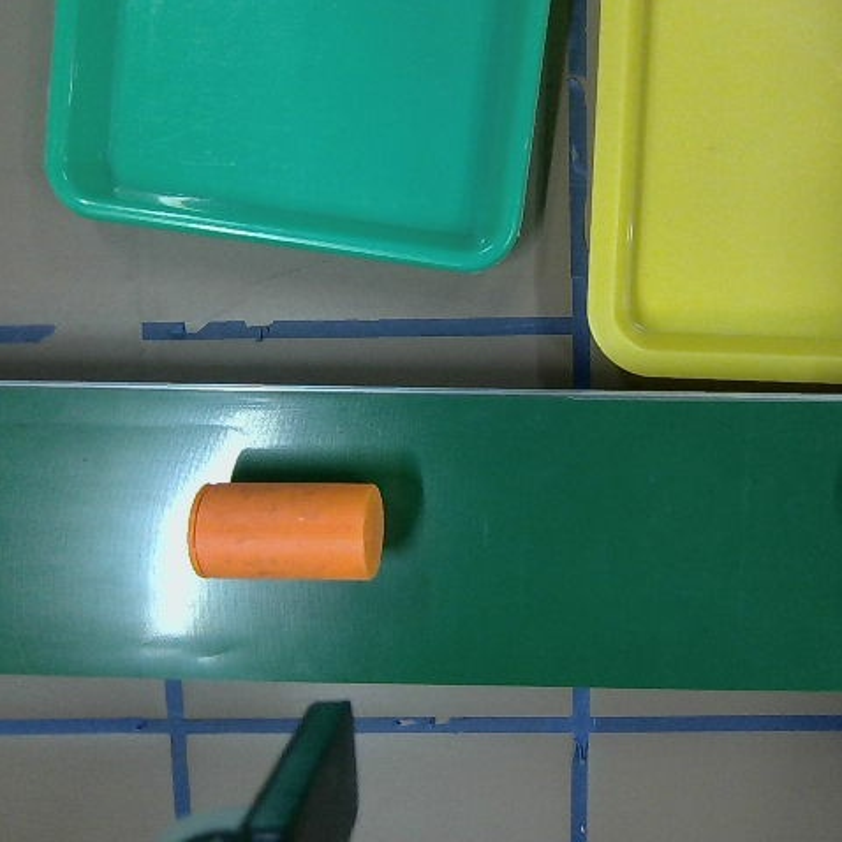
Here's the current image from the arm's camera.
### How wide is the orange cylinder at 316,532, so I know how far to open the claw?
(1) 1.4 centimeters
(2) 4.4 centimeters
(3) 0.8 centimeters
(4) 2.5 centimeters
2

### How long is the orange cylinder at 316,532 from one end to the other?
(1) 1.4 centimeters
(2) 8.7 centimeters
(3) 2.5 centimeters
(4) 4.7 centimeters
2

### Can you tell how far the orange cylinder at 316,532 is from the camera?
(1) 79.9 centimeters
(2) 37.2 centimeters
2

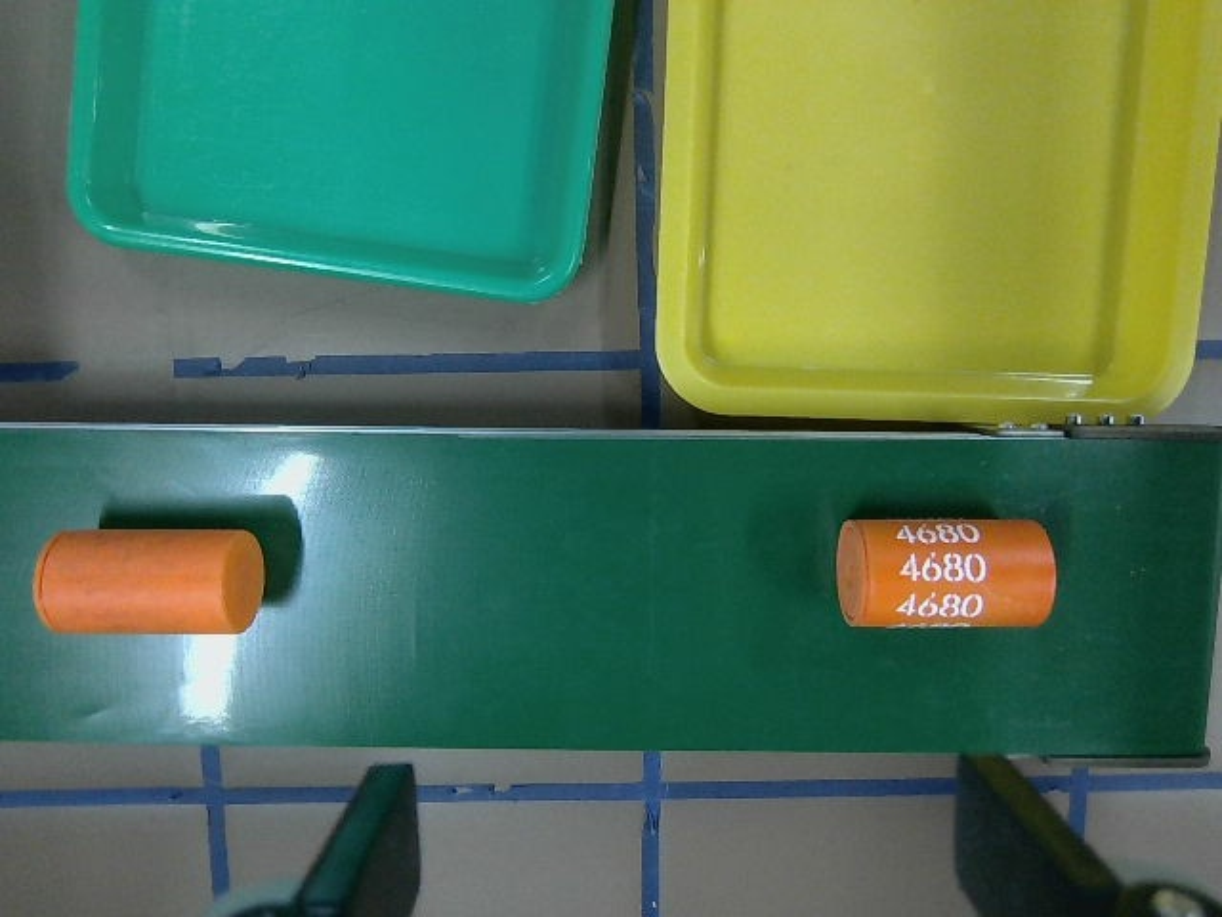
### Can you tell how far the orange cylinder at 905,572 is from the camera?
(1) 20.1 centimeters
(2) 37.3 centimeters
2

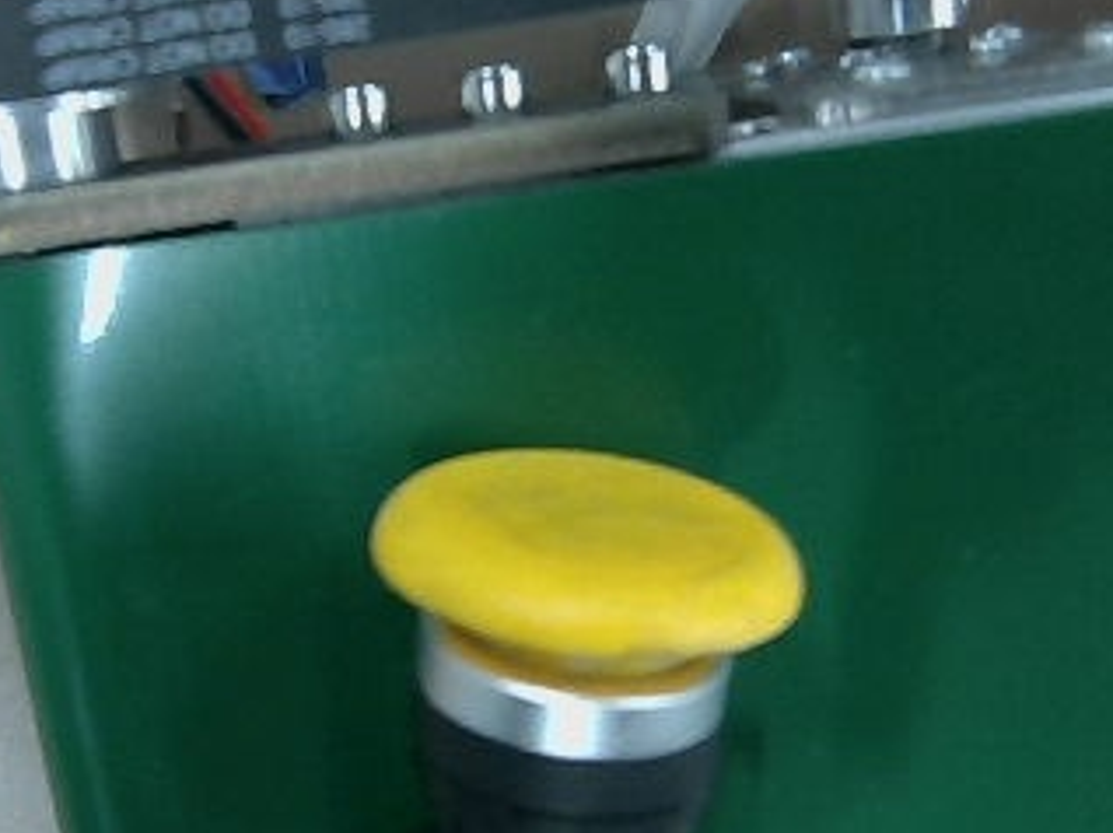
### Can you tell how far the yellow button at 589,561 is from the camera?
(1) 6.0 centimeters
(2) 9.4 centimeters
(3) 14.9 centimeters
3

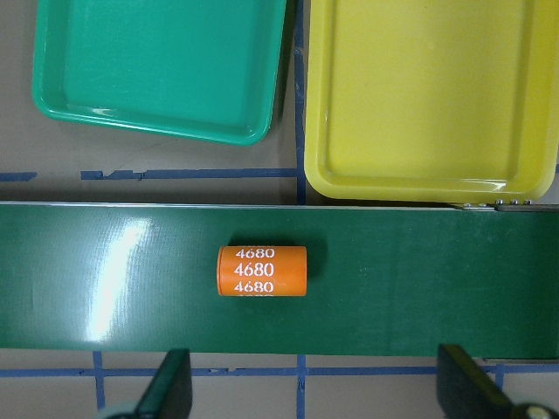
### Can you tell how far the orange cylinder at 251,271 is from the camera?
(1) 3.7 centimeters
(2) 17.1 centimeters
(3) 8.0 centimeters
(4) 36.5 centimeters
4

